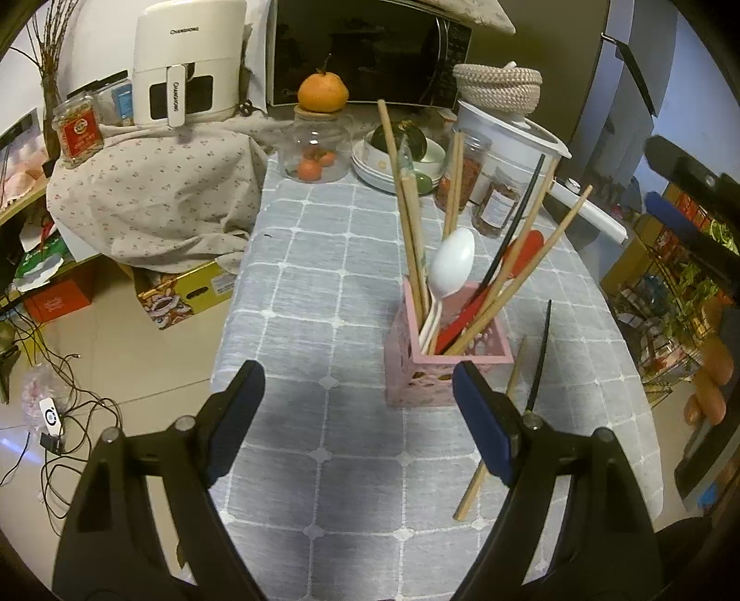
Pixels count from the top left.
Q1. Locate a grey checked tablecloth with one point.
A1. (x=323, y=277)

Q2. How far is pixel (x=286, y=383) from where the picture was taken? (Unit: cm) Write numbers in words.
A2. twenty-four centimetres

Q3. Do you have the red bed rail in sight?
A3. no

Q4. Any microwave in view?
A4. yes

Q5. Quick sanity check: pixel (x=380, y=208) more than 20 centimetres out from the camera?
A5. yes

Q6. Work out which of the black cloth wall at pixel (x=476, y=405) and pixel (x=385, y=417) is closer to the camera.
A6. not in view

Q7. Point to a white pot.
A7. (x=504, y=144)

